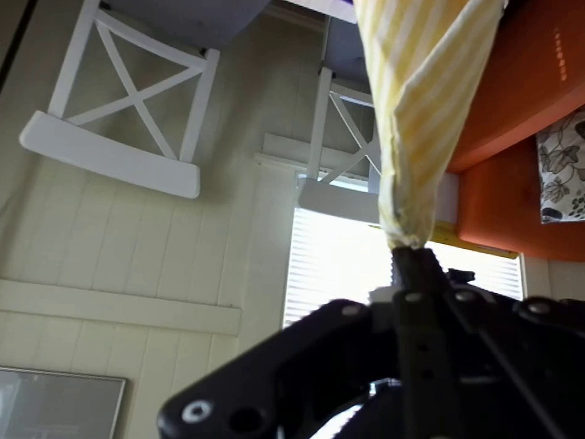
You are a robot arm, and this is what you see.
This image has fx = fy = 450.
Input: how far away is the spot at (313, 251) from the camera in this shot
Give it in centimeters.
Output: 137.9 centimeters, roughly.
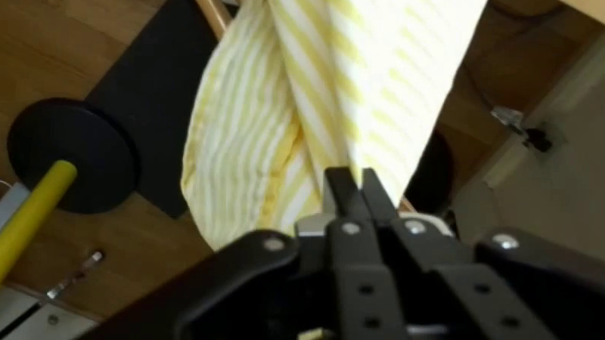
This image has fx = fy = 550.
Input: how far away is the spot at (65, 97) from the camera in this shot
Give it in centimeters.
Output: 133.3 centimeters, roughly.
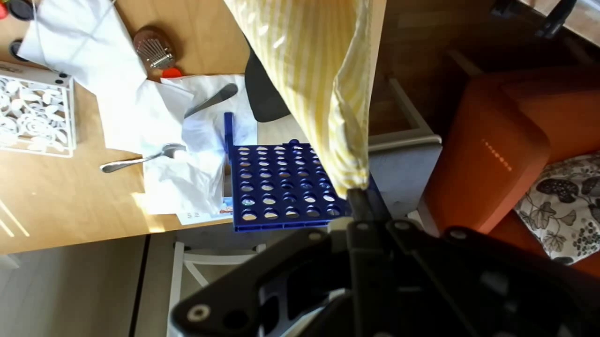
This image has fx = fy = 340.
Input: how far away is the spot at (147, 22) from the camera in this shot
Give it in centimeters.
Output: 51.6 centimeters, roughly.
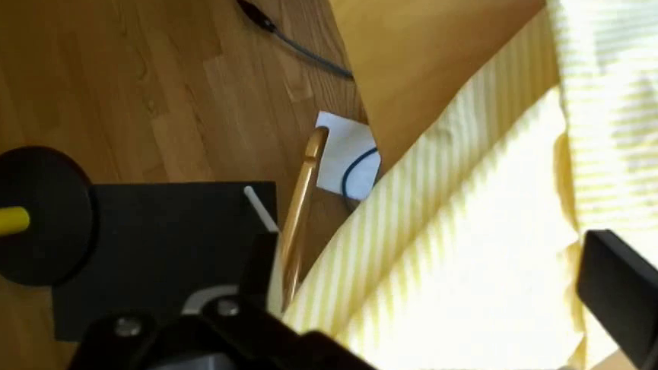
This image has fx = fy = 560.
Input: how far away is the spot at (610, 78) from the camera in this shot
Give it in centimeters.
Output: 34.0 centimeters, roughly.
